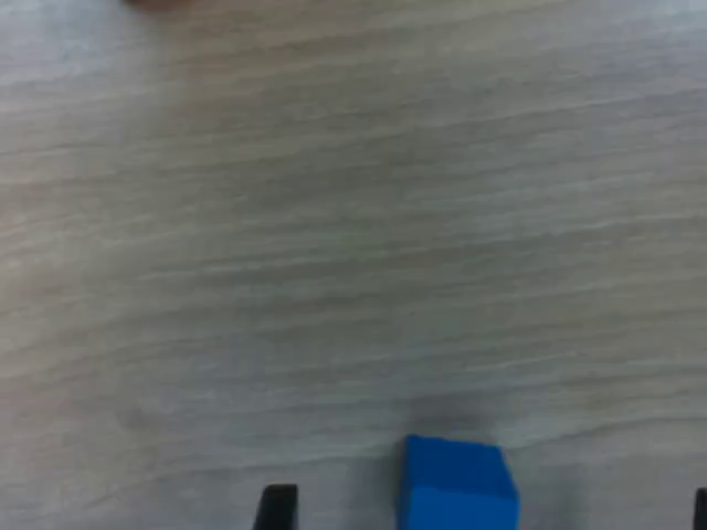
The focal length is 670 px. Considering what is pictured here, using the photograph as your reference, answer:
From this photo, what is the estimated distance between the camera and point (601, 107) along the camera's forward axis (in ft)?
0.527

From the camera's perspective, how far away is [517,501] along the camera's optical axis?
0.155 meters

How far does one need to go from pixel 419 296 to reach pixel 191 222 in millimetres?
60

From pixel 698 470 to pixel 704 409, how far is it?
0.059 feet

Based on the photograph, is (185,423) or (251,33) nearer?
(251,33)

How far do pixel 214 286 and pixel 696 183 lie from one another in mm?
121

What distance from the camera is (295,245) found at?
17.0 cm

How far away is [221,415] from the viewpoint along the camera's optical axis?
0.593 ft

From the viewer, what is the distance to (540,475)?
18.3 centimetres

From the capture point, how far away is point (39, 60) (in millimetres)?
160

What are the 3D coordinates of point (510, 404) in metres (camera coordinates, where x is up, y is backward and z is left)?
(-0.036, -0.178, -0.042)

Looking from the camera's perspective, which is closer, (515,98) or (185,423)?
(515,98)

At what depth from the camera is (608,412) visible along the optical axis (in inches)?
7.03

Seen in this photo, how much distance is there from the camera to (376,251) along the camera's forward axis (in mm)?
170

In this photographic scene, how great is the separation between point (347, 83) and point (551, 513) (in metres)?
0.127

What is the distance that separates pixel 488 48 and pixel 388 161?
35 millimetres

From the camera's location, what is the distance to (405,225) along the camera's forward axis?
16.8 centimetres

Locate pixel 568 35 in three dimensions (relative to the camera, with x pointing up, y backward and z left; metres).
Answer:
(0.053, -0.157, -0.050)

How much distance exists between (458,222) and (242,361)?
0.067 m

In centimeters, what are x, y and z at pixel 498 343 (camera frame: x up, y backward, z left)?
(-2.0, -17.5, -3.8)

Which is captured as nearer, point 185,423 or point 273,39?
point 273,39
